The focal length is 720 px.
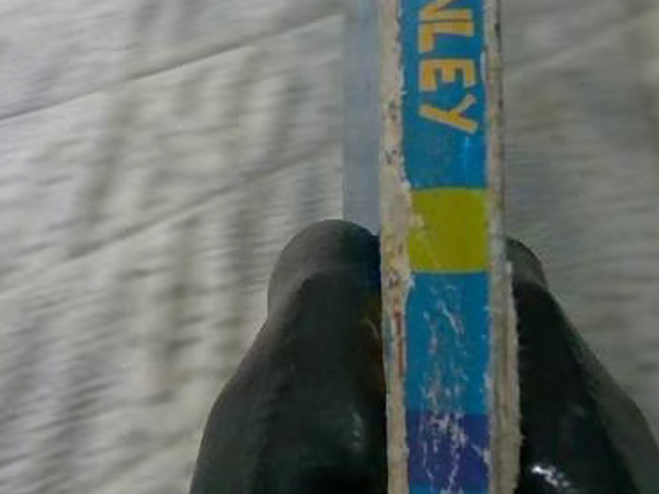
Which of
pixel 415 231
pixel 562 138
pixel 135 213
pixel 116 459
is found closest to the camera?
pixel 415 231

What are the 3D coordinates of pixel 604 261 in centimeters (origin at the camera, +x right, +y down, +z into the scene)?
(15.2, 0.8, 39.0)

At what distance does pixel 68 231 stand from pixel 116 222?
22mm

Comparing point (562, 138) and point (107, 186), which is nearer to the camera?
point (107, 186)

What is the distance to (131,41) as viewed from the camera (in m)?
0.432

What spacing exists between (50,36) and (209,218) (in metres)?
0.166

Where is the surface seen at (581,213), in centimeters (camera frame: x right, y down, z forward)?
(14.7, -2.0, 41.1)

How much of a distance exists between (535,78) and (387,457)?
464 millimetres

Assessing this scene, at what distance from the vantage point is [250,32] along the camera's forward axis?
45.7 cm

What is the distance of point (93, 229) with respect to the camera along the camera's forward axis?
1.115 feet

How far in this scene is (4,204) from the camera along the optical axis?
13.42 inches

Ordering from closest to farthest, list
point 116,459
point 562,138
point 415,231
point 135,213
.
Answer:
point 415,231 → point 116,459 → point 135,213 → point 562,138

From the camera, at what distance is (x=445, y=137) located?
0.202 feet

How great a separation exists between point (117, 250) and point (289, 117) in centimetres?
13.2

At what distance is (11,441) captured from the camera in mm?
274

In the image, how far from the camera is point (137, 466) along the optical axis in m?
0.275

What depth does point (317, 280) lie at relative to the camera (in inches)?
2.99

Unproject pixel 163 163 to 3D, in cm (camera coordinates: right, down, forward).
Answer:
(-8.5, -4.3, 37.3)

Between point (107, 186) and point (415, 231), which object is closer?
point (415, 231)

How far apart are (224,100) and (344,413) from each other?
1.206 feet

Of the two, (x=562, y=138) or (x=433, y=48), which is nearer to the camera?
(x=433, y=48)

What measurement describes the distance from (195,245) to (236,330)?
0.050 metres

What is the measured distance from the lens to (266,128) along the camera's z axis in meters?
0.403
